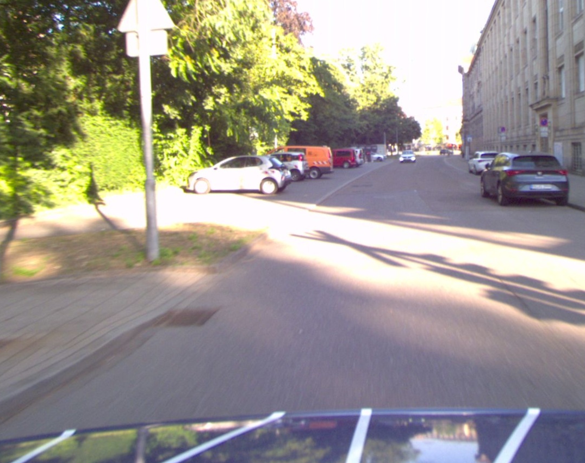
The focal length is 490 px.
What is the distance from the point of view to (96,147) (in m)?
16.1

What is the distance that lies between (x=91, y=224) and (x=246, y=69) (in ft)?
28.5

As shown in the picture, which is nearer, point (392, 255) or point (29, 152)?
point (392, 255)

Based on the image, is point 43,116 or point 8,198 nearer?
point 8,198

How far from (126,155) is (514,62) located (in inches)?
1287

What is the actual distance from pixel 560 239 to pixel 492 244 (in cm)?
137

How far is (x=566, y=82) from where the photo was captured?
22.4 metres

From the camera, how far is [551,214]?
12.0 m

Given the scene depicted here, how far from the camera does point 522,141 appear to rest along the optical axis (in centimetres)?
3530

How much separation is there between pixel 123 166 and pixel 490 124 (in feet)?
163

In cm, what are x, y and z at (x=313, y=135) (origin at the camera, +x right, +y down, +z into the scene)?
(232, -908, 4620)

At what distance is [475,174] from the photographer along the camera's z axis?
2871cm

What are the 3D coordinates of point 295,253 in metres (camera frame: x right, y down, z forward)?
(0.13, 0.35, 8.61)

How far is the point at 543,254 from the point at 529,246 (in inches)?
25.3

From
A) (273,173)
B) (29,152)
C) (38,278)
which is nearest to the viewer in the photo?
(38,278)

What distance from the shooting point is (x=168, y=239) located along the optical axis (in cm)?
1005

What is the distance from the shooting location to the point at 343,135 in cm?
6642

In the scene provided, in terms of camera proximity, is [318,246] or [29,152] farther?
[29,152]

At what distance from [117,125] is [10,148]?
3725mm

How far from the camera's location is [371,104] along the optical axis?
7356 cm

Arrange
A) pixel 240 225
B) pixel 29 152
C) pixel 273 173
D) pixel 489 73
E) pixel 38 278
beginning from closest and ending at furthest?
1. pixel 38 278
2. pixel 240 225
3. pixel 29 152
4. pixel 273 173
5. pixel 489 73

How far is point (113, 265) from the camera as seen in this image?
25.7 feet

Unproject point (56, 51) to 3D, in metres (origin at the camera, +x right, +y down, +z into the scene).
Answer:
(-6.95, -5.49, 15.56)
